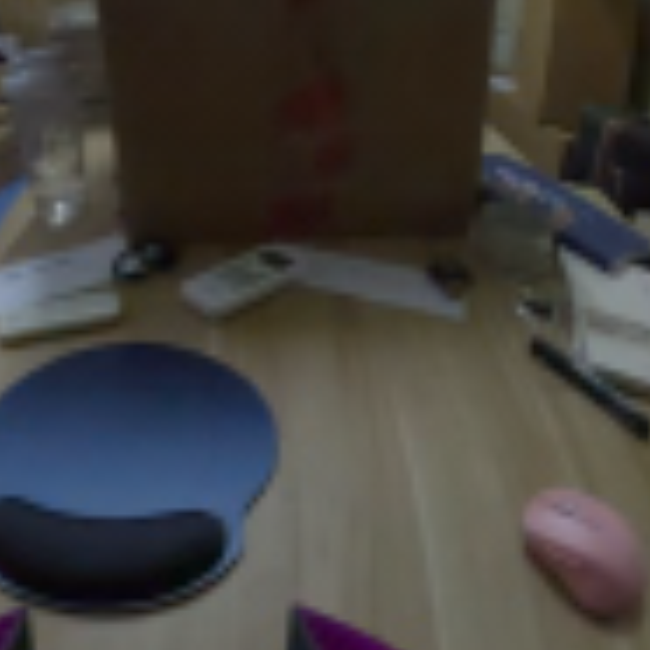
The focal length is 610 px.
(1) What's the z-distance of the wooden worktop at [345, 478] from the camera? In centimeters, please.
Solution: Depth: 42.5 cm.
(2) What's the z-distance of the pink mouse at [590, 555] from the camera? In centimeters, please.
Solution: Depth: 35.1 cm.
(3) What's the z-distance of point [122, 555] from the camera? In centimeters, please.
Solution: Depth: 32.8 cm.
(4) What's the z-distance of the dark mouse mat at [108, 471] from the camera? In centimeters, please.
Solution: Depth: 39.9 cm.
